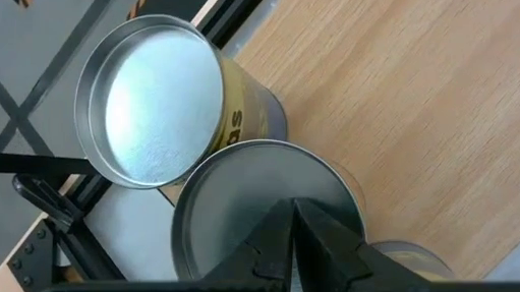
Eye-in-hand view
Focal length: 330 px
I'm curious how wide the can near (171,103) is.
7.1 centimetres
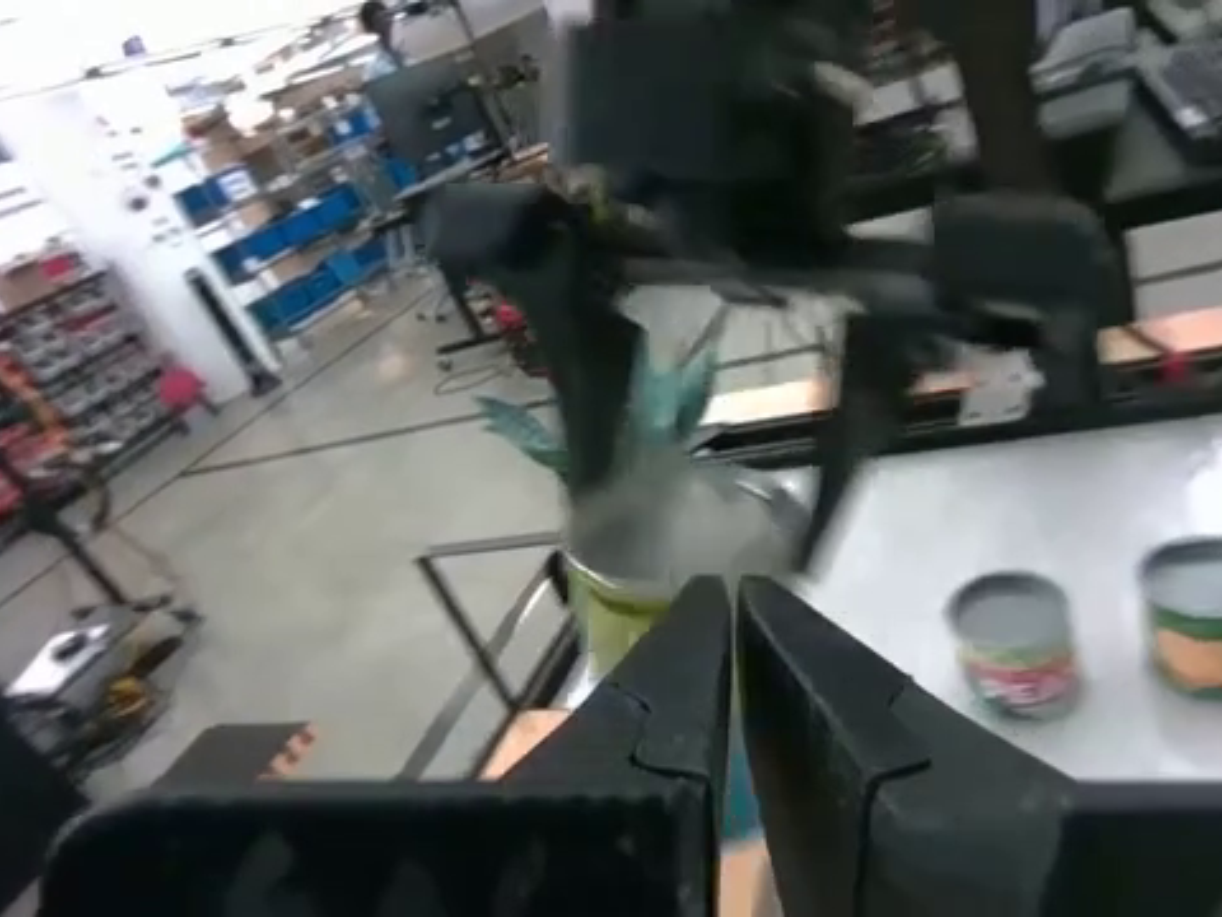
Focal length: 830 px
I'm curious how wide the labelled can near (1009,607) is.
5.6 centimetres
